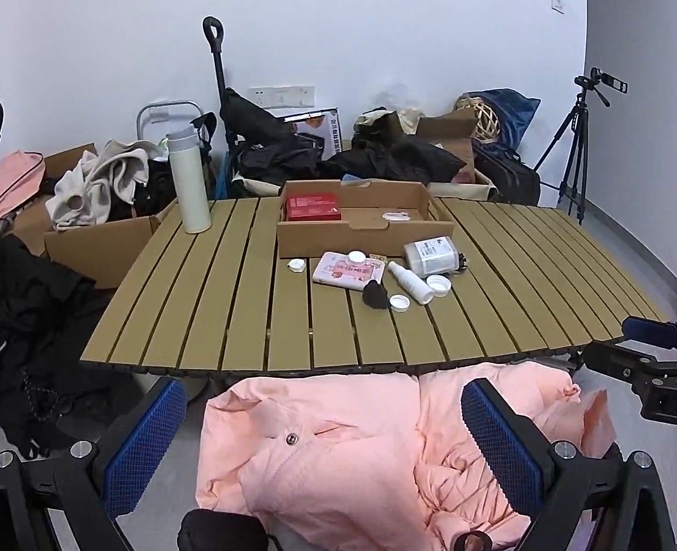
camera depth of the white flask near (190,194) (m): 0.59
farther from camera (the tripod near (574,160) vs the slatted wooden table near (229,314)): tripod
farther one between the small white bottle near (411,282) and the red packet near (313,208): red packet
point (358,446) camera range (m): 0.27
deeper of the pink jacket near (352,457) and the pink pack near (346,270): pink pack
